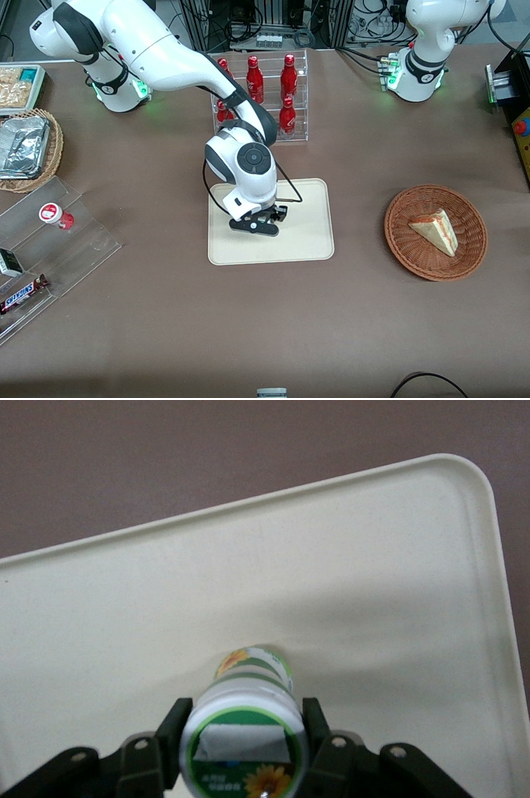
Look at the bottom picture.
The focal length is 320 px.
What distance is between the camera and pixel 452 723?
22.5cm

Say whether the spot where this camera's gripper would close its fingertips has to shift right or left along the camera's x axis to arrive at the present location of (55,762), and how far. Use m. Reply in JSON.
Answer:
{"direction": "left", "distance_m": 0.055}

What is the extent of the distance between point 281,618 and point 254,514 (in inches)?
2.89

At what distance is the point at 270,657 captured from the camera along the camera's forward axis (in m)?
0.198

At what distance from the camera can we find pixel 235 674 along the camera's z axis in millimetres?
153

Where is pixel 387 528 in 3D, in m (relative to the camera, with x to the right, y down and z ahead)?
(0.080, -0.048, 0.215)

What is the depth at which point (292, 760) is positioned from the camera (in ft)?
0.422

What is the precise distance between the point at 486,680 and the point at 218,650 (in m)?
0.190

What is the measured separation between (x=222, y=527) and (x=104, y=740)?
17.8 cm

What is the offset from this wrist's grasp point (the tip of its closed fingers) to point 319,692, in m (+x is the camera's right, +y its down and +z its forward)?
(0.045, 0.012, 0.071)

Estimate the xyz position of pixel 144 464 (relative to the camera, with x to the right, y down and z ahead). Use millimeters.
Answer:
(-85, -92, 216)

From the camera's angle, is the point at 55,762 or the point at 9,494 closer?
the point at 55,762

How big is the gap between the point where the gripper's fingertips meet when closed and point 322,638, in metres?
0.087

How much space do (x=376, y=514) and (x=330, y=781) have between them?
0.180 metres

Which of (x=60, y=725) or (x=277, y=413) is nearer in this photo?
(x=277, y=413)

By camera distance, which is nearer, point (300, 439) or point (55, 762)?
point (55, 762)

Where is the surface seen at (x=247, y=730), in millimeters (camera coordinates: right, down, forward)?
(-9, 52, 127)

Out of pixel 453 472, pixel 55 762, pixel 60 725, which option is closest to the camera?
pixel 55 762

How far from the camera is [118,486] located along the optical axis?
0.217 m

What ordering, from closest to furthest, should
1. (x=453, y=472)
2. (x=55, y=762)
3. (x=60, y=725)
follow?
(x=55, y=762), (x=453, y=472), (x=60, y=725)

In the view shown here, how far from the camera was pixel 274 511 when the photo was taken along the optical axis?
0.216m

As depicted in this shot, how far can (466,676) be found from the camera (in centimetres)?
22.3

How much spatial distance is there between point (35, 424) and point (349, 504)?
0.219m

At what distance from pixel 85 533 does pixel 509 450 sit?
0.293 m

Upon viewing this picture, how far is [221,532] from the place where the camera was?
8.58 inches

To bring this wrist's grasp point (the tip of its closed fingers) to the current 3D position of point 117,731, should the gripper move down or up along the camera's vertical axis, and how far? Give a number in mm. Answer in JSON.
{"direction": "down", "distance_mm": 43}

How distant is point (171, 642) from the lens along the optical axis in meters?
0.225
